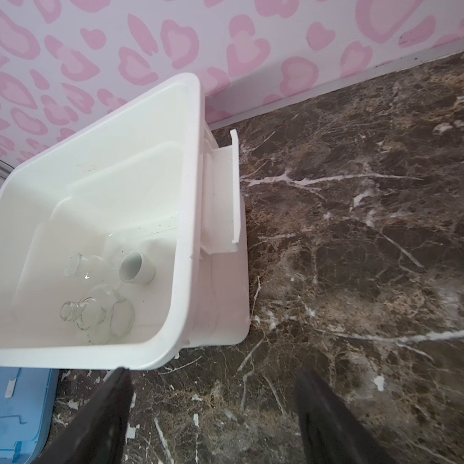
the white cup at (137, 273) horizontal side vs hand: Left
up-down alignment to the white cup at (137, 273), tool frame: Down: 128 mm
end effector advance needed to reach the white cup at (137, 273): 247 mm
